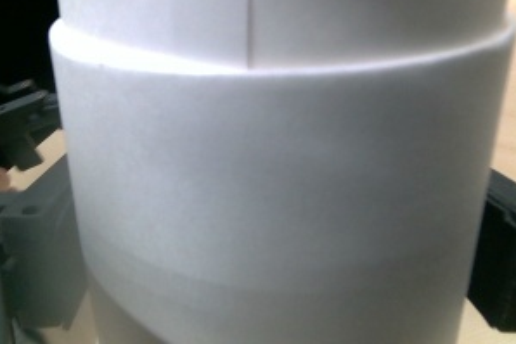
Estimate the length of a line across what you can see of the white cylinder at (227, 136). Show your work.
Actual size ~ 6.3 cm
Endpoints: (68, 136), (492, 136)
Size in pixels = 492 - 68 = 424 px
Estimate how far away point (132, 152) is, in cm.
4.9
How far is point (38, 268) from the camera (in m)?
0.067
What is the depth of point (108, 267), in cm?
6.1
